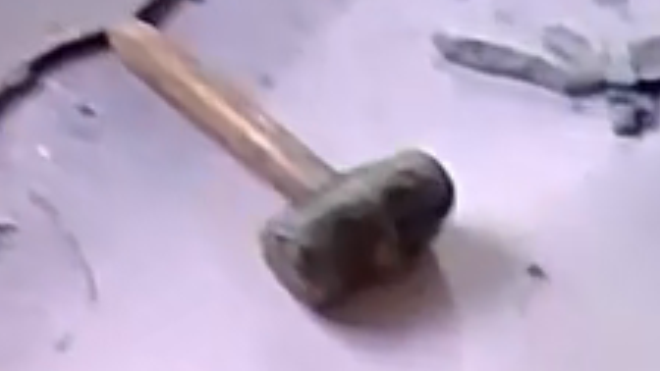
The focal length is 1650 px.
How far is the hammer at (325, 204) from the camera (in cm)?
91.1
